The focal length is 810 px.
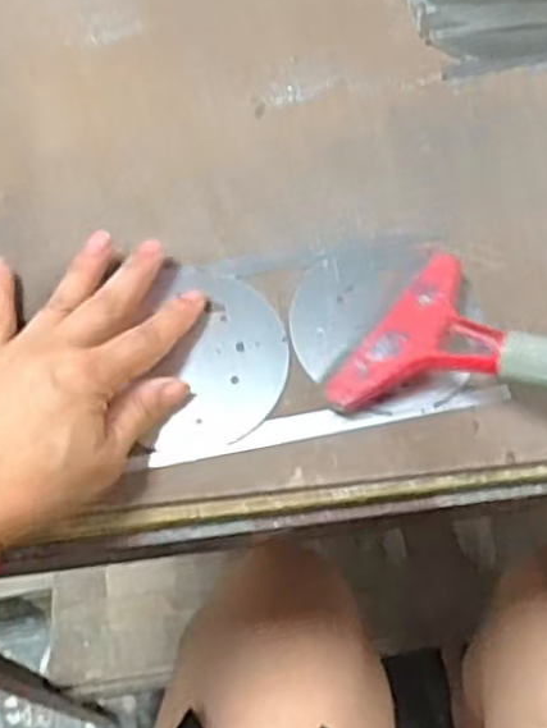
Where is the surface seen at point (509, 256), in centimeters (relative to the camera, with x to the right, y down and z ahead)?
(12.6, -5.7, 42.4)

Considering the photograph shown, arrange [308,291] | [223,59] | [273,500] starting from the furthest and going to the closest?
[223,59]
[308,291]
[273,500]

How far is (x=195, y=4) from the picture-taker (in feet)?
1.646

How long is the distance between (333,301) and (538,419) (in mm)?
116

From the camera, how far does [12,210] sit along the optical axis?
437mm

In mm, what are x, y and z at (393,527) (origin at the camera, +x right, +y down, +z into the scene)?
(131, 177, 891)

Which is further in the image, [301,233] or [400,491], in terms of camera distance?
[301,233]

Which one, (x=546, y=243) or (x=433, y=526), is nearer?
(x=546, y=243)

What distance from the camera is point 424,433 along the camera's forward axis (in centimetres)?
38.4

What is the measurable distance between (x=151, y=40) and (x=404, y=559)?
0.597 metres

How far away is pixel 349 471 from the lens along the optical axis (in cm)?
37.6

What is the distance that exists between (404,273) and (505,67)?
0.580 ft

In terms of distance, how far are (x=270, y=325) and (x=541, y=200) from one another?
17.0cm

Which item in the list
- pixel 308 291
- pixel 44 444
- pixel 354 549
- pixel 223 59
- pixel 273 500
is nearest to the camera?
pixel 44 444

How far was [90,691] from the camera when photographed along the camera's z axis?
0.815 metres

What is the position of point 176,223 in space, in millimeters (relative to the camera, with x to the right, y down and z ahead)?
(-52, -75, 431)

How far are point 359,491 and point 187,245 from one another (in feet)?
0.512

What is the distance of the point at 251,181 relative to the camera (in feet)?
1.461

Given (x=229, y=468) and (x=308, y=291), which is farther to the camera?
(x=308, y=291)

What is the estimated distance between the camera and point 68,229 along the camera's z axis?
430 mm

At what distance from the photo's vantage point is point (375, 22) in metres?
0.502

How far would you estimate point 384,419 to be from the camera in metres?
0.385

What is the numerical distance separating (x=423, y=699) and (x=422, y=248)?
2.578ft
